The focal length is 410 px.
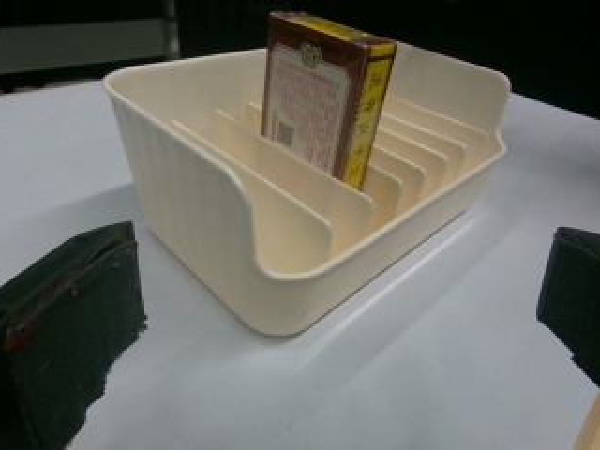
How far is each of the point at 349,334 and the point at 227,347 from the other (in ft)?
0.202

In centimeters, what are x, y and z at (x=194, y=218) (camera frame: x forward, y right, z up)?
(18.6, -4.8, 0.3)

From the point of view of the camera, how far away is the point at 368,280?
0.745ft

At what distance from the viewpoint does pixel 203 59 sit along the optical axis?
0.240 metres

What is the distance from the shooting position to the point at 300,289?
6.66 inches

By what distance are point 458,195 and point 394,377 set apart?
0.124 m

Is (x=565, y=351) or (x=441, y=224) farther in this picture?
(x=441, y=224)

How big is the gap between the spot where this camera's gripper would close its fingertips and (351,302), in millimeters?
119

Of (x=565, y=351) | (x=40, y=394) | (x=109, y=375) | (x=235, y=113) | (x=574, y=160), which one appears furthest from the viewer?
(x=574, y=160)

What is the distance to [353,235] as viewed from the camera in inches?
7.96

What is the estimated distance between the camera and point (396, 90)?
1.060 ft

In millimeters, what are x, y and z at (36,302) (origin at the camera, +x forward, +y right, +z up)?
(63, -41, -12)

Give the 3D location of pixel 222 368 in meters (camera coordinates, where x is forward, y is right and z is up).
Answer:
(0.186, -0.036, -0.066)

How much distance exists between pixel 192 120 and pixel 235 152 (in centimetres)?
3.2

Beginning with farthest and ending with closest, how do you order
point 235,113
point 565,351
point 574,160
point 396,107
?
point 574,160
point 396,107
point 235,113
point 565,351

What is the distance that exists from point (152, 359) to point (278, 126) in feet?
0.461

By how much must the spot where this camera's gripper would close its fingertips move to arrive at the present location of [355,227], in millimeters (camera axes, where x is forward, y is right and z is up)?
(86, 17, 6)

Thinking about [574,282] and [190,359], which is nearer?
[574,282]

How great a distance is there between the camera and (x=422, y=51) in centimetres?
30.3

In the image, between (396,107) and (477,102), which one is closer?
(477,102)

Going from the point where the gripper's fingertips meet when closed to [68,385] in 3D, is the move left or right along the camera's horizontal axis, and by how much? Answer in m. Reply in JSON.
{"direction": "left", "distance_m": 0.050}

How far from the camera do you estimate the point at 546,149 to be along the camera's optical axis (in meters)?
0.413

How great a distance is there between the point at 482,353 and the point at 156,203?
0.186m

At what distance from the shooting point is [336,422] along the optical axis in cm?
17.1

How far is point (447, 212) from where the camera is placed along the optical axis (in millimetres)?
262

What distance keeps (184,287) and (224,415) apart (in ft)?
0.252

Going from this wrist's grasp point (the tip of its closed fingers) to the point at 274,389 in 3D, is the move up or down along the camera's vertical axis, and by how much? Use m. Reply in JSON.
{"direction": "down", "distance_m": 0.066}
